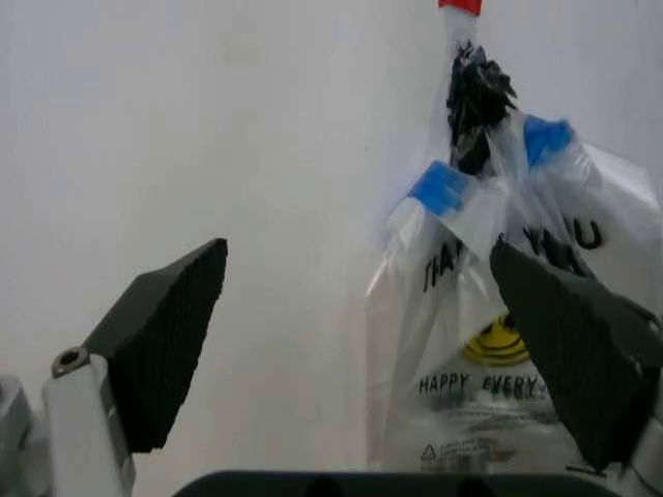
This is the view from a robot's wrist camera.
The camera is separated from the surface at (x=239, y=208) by 39.9cm.
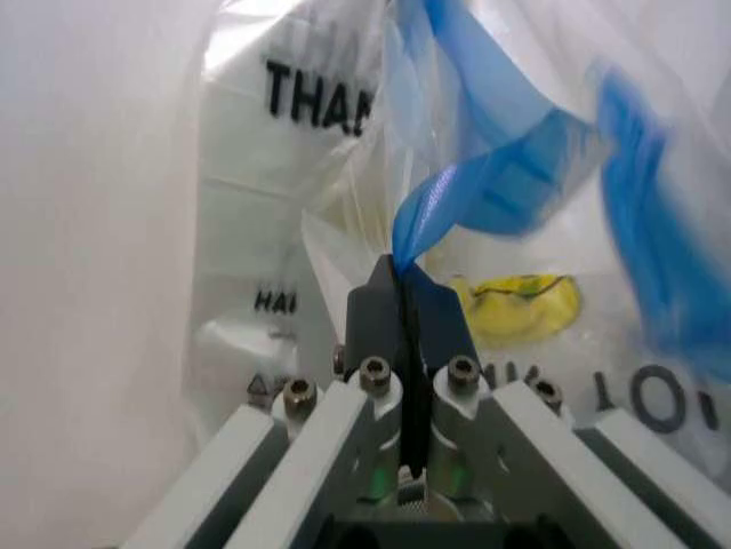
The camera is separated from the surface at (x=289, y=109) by 31.0cm.
